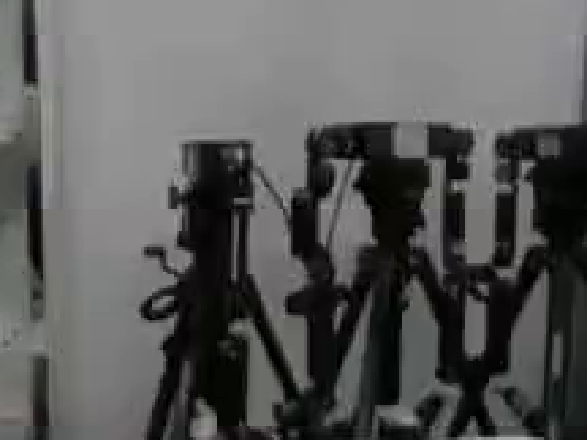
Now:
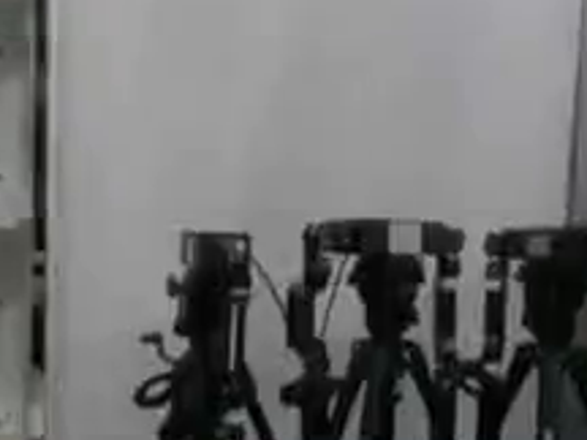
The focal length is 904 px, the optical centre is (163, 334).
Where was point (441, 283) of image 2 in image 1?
[449, 187]
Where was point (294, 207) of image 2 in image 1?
[301, 110]
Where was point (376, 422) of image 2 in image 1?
[383, 330]
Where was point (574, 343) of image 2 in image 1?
[586, 245]
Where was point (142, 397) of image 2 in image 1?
[148, 311]
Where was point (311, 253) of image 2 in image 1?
[314, 160]
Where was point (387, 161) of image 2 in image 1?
[394, 63]
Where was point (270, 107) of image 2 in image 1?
[272, 10]
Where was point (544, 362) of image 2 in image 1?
[555, 265]
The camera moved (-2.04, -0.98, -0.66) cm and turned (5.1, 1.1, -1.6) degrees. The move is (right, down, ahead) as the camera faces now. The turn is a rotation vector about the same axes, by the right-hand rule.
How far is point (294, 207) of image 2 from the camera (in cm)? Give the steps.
In image 1: (301, 110)
Lens distortion: small
Corrected for the turn = (301, 110) rotated by (-5.1, -1.1, 1.6) degrees = (286, 198)
Parallax in y = 198 - 207 = -9 px, too small to triangulate
Depth by eye ≈ 170.2 cm
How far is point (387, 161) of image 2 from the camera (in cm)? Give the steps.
In image 1: (394, 63)
Lens distortion: small
Corrected for the turn = (394, 63) rotated by (-5.1, -1.1, 1.6) degrees = (377, 156)
Parallax in x = 377 - 387 = -10 px
Pixels from centre = 377 - 163 = 214 px
Depth = (focal length · move right - pixels from centre · move ahead) / parallax = (904 · (-2.04) - 214 · (-0.66)) / (-10) = (-1844.16 - (-141.24)) / (-10) = -1702.92 / (-10) = 170.3 cm
